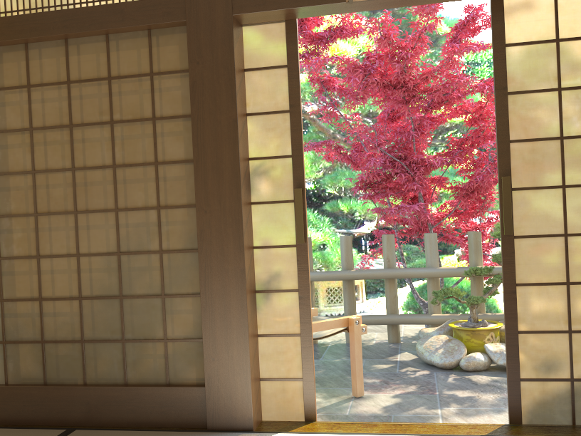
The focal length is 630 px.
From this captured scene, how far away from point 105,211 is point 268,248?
3.15ft

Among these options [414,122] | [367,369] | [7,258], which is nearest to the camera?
[7,258]

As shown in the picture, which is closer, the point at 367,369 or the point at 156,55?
the point at 156,55

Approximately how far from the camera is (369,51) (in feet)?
19.5

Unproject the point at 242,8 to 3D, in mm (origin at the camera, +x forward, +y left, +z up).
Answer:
(3361, 255, 1111)

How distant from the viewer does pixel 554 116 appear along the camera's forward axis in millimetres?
3255

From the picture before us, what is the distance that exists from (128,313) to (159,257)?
375 mm

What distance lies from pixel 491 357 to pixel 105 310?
2873 mm

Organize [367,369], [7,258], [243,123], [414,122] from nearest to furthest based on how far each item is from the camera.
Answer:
[243,123], [7,258], [367,369], [414,122]

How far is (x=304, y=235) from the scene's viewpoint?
350 centimetres

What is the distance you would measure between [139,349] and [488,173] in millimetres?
3829

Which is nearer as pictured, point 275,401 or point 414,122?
point 275,401

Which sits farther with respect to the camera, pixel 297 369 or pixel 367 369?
pixel 367 369

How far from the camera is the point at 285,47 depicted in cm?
352

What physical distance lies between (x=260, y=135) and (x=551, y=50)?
1.59 m

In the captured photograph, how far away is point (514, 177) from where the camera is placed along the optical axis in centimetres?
330

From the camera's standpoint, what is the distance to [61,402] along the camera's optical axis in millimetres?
3642

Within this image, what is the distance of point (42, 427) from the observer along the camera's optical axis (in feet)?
12.0

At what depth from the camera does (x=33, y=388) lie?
12.1 feet

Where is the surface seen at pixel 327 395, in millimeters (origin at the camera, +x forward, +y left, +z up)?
(4331, -257, -1223)

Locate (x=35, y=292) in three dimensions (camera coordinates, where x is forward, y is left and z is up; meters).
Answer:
(3.72, 1.50, -0.44)

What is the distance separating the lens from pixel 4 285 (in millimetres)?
3755

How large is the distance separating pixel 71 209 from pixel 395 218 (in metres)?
3.70
